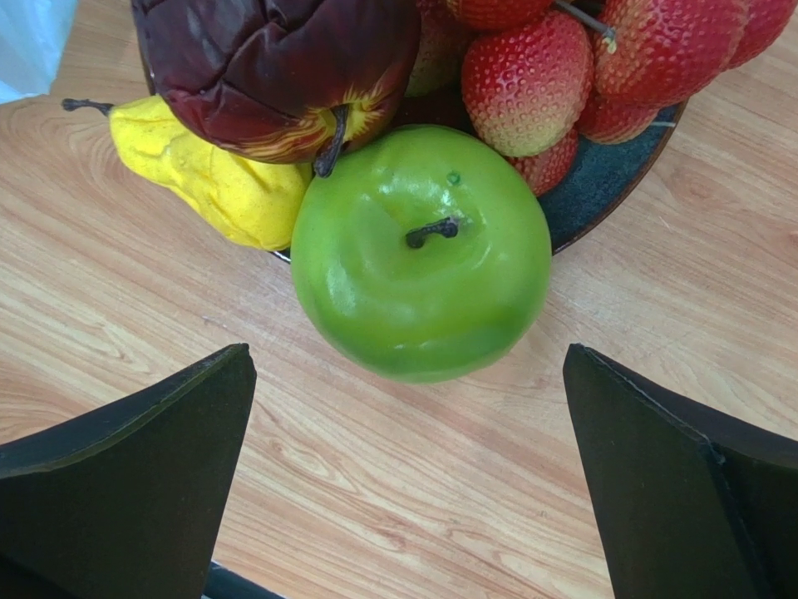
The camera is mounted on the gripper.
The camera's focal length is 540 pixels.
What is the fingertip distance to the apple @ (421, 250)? 1.2 inches
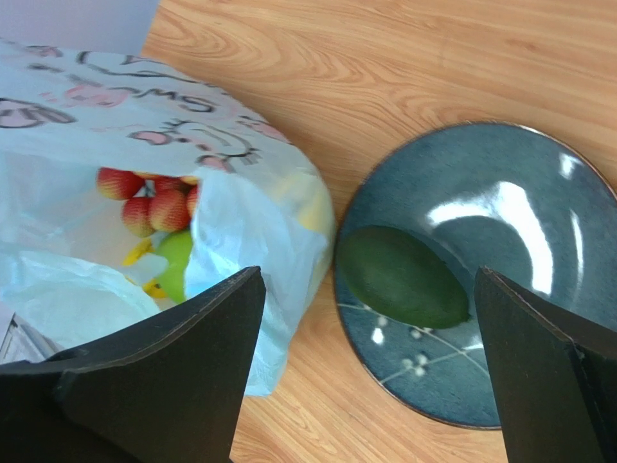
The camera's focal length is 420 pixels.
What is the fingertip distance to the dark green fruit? 5.0 inches
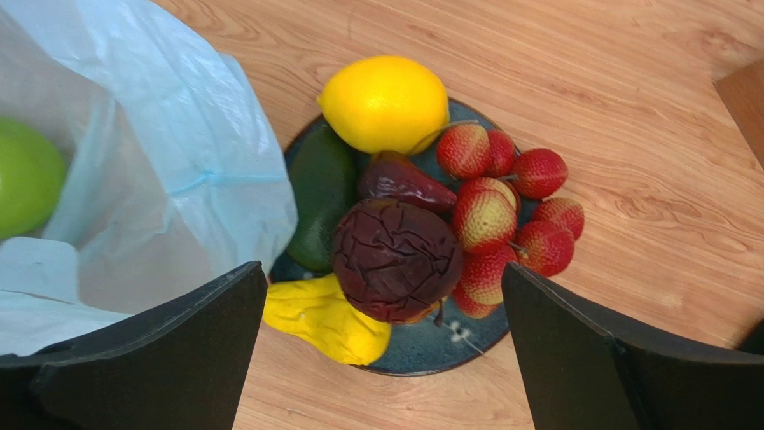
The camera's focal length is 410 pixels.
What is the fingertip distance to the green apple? 9.8 inches
